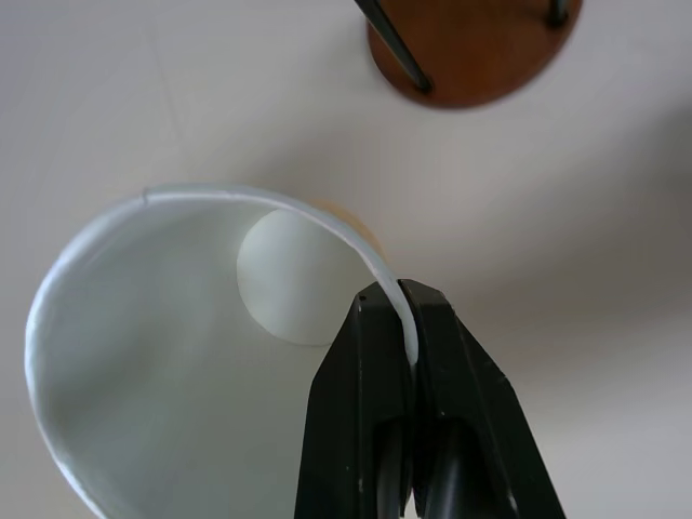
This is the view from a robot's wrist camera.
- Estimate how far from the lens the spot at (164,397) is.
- 9.9 cm.
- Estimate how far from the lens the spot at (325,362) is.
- 6.7 cm.
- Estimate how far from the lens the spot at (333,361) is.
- 6.7 cm.
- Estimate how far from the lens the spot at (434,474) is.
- 6.2 cm.
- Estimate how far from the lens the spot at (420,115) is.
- 21.9 cm.
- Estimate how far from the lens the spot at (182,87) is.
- 29.0 cm.
